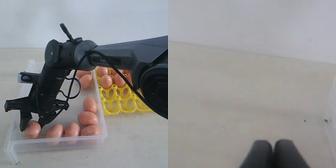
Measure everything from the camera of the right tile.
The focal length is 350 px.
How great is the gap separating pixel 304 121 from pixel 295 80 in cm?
11.3

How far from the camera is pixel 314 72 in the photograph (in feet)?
1.942

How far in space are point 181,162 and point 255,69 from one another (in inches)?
9.73

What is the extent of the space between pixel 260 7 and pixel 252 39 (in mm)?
59

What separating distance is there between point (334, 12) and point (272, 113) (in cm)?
22.4

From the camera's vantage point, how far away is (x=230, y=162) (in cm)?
37.4

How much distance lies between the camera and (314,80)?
56.2 centimetres

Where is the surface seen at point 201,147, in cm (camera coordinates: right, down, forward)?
(-5.5, 6.9, 39.1)

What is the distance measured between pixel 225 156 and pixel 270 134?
6.7 centimetres

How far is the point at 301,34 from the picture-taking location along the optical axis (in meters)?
0.605

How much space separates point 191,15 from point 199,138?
275 millimetres

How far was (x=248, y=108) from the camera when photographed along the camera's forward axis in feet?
1.544

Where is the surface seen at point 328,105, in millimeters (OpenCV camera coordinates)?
(104, 29, 476)

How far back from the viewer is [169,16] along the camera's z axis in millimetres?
615

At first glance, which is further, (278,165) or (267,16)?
(267,16)

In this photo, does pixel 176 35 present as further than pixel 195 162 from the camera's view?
Yes

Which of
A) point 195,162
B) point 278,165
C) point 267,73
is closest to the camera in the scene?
point 278,165

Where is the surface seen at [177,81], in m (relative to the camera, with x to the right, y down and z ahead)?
(-0.107, -0.004, 0.518)

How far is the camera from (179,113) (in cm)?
44.8

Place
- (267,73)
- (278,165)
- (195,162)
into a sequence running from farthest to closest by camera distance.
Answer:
(267,73) > (195,162) > (278,165)

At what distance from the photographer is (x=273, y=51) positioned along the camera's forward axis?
2.058ft

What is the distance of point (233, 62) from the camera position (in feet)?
1.945
